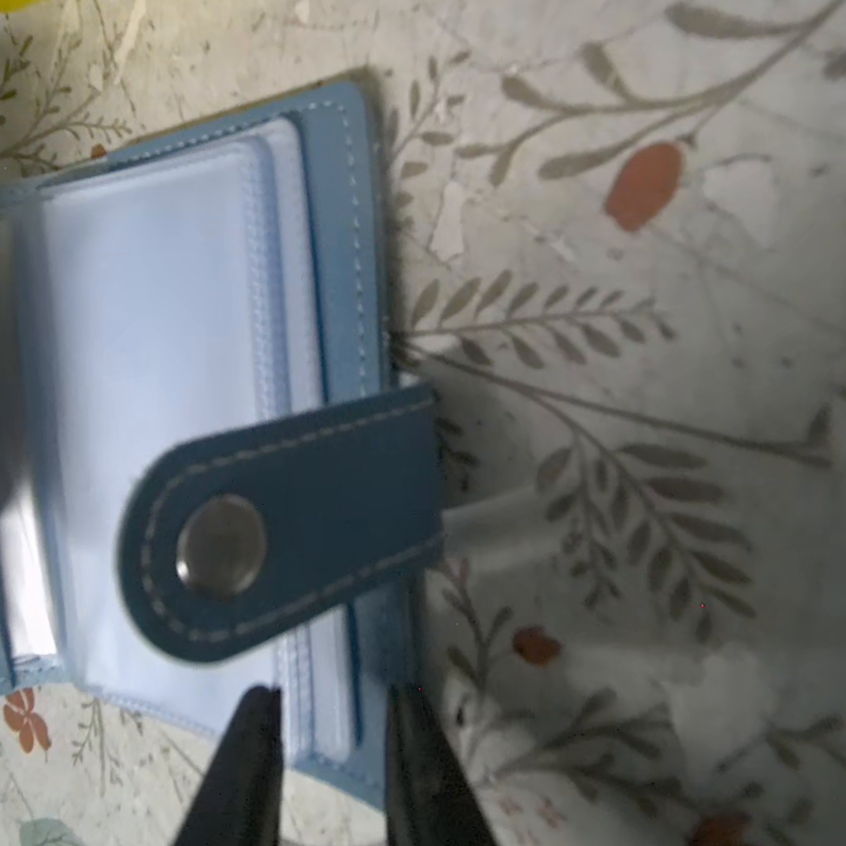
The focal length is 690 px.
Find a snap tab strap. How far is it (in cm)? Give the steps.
Location: (278, 520)
Endpoints: (258, 424), (308, 621)
Size in the image = sqrt((308 - 258)^2 + (621 - 424)^2) = 203 px
True size: about 2.1 cm
Distance from the camera = focal length * true size / size in the image = 690 * 2.1 / 203 = 7.1 cm
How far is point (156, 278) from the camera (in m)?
0.123
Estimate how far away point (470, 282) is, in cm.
10.0
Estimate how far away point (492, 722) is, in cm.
10.3
